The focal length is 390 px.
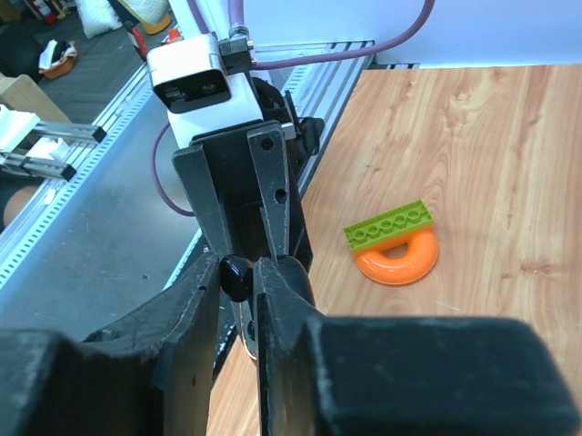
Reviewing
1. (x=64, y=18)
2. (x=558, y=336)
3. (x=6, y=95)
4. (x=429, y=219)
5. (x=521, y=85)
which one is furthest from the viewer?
(x=64, y=18)

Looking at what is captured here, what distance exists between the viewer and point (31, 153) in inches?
33.40

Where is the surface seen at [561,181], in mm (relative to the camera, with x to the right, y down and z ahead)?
(302, -42, 468)

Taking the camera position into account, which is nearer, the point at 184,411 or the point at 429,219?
the point at 184,411

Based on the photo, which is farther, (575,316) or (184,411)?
(575,316)

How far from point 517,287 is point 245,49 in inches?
14.21

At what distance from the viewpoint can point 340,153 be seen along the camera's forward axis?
23.22 inches

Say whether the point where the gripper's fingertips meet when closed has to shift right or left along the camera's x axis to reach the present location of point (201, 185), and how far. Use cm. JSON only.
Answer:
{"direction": "left", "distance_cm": 3.4}

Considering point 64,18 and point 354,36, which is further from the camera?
point 64,18

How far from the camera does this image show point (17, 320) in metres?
0.580

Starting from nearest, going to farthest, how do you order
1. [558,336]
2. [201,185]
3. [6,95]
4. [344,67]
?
1. [201,185]
2. [558,336]
3. [344,67]
4. [6,95]

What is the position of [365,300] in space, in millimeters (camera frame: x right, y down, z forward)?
(82, 93, 451)

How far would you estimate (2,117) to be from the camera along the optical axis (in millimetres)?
850

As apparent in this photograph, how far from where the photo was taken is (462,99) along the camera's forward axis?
22.88 inches

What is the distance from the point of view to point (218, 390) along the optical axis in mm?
436

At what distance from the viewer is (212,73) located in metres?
0.208

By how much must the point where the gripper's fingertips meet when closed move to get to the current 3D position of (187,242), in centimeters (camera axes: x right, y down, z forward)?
(-13.3, 2.0, 42.3)

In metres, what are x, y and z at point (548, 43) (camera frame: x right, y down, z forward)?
(0.381, -0.260, 0.616)

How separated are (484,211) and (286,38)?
528 mm

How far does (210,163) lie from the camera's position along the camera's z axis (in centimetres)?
24.4

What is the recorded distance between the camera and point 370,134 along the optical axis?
1.948ft

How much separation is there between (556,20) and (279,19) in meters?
0.444

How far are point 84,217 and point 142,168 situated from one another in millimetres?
138

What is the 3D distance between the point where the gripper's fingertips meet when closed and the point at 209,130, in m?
0.126

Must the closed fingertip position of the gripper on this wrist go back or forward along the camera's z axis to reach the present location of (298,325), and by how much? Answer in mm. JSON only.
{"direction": "back", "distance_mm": 67}

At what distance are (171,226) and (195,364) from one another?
0.535 meters

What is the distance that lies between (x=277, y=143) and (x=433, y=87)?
465 millimetres
